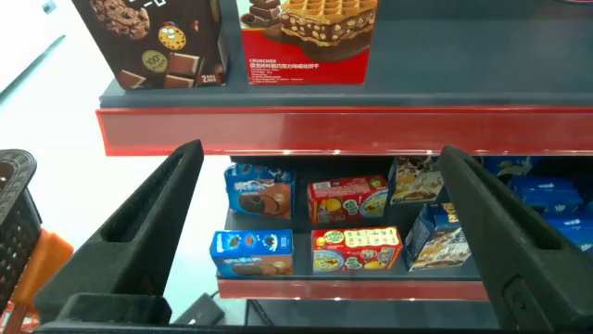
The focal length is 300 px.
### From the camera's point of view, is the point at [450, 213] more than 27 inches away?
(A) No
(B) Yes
A

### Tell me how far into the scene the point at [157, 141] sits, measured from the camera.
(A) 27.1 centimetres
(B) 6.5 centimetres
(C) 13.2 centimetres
A

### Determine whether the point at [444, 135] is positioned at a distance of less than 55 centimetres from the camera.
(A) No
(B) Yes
B

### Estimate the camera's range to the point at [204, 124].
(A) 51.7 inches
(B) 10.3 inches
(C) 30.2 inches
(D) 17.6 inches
B

